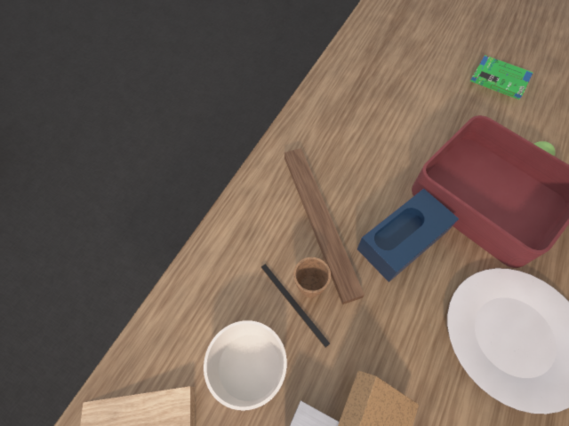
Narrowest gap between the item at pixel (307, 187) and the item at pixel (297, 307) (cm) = 5.0
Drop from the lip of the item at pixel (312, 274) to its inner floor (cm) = 5.1
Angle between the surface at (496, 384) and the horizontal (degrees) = 10
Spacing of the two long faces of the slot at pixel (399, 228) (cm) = 3.4
